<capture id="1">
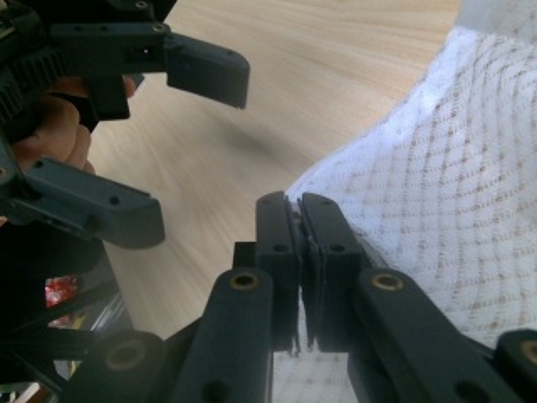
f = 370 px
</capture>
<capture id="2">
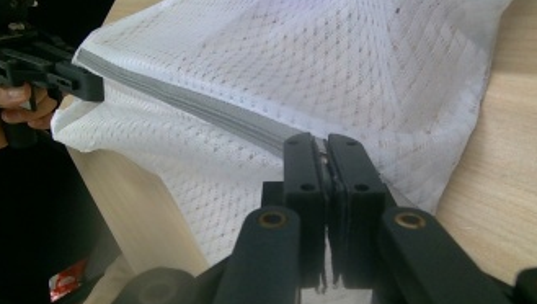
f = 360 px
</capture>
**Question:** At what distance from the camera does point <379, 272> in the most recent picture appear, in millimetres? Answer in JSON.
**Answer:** {"answer_mm": 73}

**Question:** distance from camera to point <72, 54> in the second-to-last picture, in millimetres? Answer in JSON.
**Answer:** {"answer_mm": 152}

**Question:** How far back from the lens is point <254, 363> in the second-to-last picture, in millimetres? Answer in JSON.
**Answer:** {"answer_mm": 49}

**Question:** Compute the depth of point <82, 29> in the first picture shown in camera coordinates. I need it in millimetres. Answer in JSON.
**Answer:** {"answer_mm": 153}

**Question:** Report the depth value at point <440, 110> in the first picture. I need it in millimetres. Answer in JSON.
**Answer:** {"answer_mm": 143}

